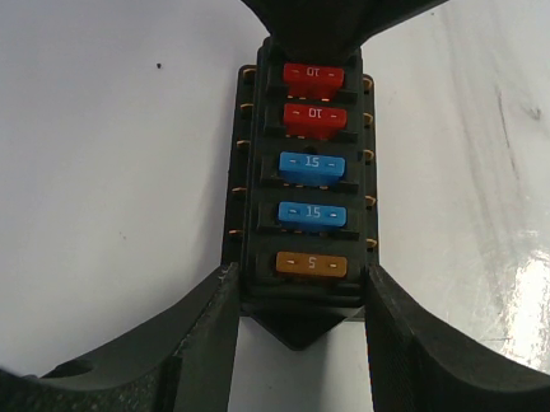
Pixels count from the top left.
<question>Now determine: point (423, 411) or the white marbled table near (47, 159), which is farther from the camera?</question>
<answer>the white marbled table near (47, 159)</answer>
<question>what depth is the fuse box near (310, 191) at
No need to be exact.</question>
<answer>6in</answer>
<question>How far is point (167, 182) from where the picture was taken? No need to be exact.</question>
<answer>7in</answer>
